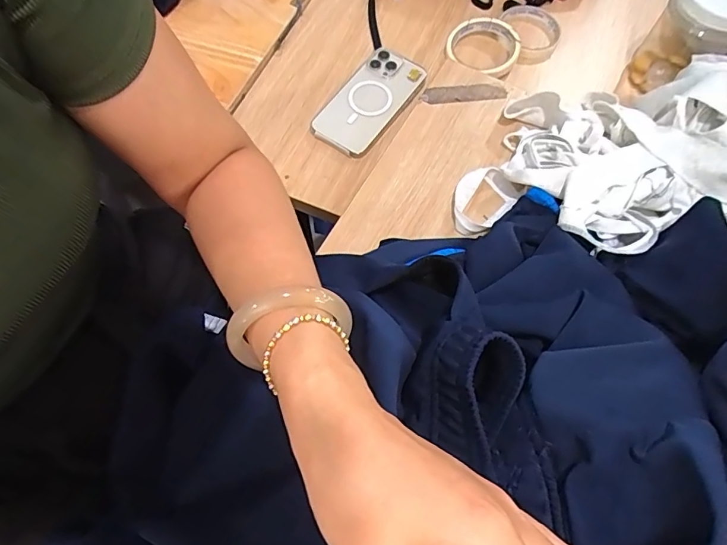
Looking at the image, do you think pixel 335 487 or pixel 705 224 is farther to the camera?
pixel 705 224

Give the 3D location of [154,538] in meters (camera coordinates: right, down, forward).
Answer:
(-0.146, 0.185, 0.321)

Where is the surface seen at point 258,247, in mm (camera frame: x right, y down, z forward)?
(-62, -15, 271)

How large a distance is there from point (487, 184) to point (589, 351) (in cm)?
24.7

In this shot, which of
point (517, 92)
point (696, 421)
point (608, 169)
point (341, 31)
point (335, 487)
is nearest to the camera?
point (335, 487)

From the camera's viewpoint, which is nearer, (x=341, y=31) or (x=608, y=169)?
(x=608, y=169)

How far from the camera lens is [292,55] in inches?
24.21

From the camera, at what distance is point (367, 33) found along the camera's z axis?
2.035 ft

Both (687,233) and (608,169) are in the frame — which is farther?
(608,169)

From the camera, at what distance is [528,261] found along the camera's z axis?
14.41 inches

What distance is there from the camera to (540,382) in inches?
11.05

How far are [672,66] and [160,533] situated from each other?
2.564 feet

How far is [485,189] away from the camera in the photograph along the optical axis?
1.628ft

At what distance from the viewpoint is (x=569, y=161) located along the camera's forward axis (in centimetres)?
45.2

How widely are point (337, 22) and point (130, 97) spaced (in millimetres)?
449

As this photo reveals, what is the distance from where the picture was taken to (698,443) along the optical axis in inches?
9.10

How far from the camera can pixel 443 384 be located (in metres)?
0.279

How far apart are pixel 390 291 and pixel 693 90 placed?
0.371m

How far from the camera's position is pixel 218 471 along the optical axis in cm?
33.6

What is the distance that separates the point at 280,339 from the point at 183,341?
194 mm

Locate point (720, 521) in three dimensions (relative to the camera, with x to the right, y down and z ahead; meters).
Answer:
(0.153, 0.107, 0.198)

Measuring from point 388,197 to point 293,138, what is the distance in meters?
0.167

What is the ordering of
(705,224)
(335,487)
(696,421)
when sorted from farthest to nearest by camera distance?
(705,224) > (696,421) > (335,487)
